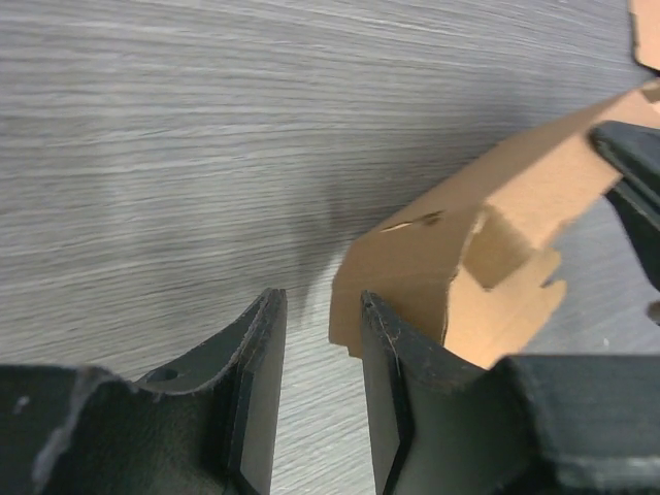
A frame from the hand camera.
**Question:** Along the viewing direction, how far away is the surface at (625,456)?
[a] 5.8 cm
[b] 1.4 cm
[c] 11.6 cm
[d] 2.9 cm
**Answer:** d

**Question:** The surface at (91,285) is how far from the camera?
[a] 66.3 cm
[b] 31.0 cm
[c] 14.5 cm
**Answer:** c

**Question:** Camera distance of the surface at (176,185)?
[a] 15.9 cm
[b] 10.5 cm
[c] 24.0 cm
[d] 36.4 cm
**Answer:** a

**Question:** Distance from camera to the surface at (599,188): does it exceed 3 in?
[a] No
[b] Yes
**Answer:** b

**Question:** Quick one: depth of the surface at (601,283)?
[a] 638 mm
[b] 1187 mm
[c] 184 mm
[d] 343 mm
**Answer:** d

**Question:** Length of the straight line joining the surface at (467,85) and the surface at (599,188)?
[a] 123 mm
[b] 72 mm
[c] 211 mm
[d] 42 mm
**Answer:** a

